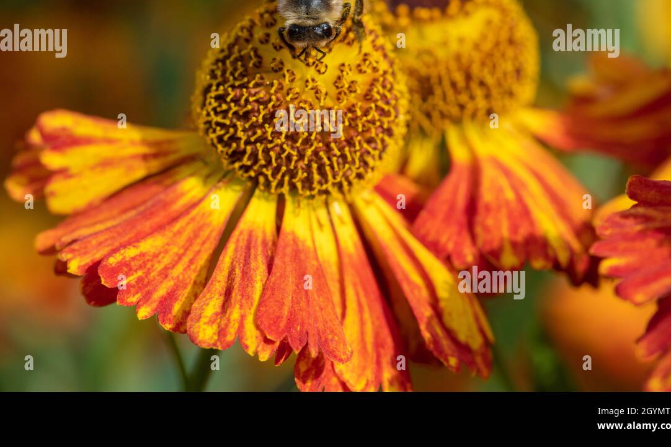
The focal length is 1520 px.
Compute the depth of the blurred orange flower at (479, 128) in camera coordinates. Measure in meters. 0.122 meters
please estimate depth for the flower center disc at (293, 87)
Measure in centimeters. 10.6 centimeters
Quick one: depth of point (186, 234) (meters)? 0.105 meters
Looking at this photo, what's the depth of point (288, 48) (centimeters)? 10.7 centimeters
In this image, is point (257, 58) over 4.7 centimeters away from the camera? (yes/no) yes
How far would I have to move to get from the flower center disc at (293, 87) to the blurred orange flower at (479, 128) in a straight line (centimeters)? 2.1 centimeters
